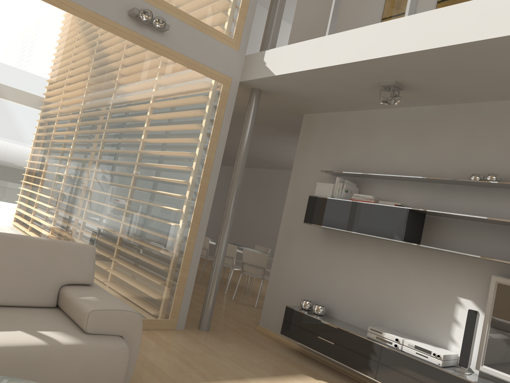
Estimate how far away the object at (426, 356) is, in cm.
362.7
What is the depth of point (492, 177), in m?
3.529
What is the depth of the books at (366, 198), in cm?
435.4
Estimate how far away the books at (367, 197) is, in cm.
436.1
